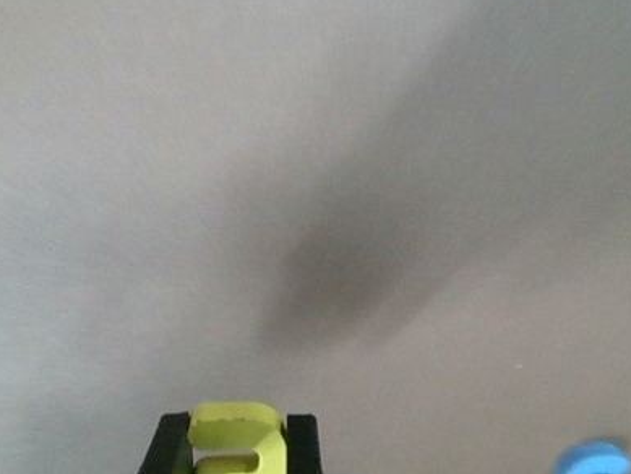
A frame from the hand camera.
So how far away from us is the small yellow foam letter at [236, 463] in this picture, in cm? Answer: 15.2
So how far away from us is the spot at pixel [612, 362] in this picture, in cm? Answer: 21.3
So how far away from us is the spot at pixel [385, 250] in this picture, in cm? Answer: 19.8
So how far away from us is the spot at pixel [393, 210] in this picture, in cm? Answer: 19.4
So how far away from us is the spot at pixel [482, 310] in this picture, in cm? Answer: 20.5
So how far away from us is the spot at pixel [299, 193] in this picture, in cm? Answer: 19.1
